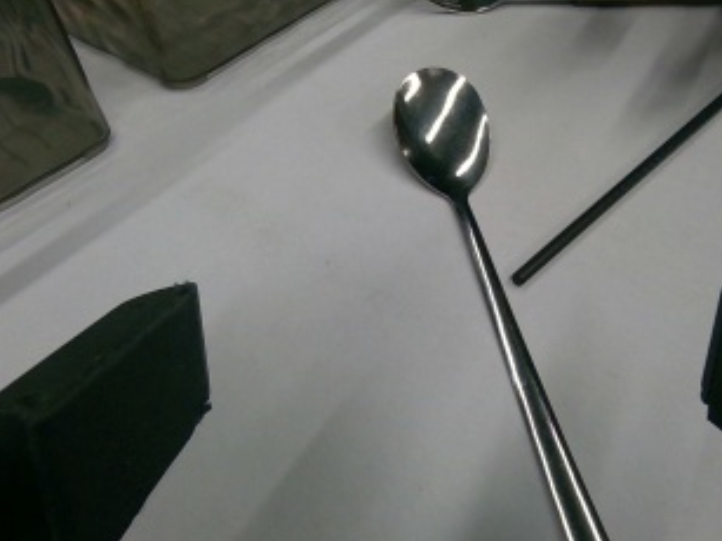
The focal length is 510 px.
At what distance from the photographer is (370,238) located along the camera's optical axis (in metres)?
0.166

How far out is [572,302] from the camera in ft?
0.498

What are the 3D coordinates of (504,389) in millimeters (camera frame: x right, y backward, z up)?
(39, -135, -32)

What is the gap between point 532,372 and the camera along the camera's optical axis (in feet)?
0.451

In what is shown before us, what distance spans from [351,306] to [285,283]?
2.1 cm

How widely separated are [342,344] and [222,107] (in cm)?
11.6

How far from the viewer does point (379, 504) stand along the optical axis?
0.389ft

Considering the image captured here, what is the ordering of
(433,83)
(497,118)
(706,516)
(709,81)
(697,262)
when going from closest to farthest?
(706,516), (697,262), (433,83), (497,118), (709,81)

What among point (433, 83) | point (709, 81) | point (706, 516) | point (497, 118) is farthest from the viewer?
point (709, 81)

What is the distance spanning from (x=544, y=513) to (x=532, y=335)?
4.8 centimetres

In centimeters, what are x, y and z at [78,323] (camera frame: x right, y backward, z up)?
(-7.7, -14.8, -1.5)

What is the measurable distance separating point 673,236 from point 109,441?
0.578 feet

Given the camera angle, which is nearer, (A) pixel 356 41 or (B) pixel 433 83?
(B) pixel 433 83

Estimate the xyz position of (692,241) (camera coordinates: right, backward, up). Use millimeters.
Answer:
(115, -167, 10)

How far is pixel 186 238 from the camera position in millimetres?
166

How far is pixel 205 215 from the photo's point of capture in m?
0.172

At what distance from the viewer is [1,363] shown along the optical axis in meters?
0.141

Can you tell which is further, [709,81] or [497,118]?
[709,81]

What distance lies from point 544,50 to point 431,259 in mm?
143

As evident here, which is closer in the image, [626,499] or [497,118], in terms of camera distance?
[626,499]

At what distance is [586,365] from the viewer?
139mm

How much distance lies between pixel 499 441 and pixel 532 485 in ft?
0.042

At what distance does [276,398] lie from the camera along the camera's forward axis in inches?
5.30
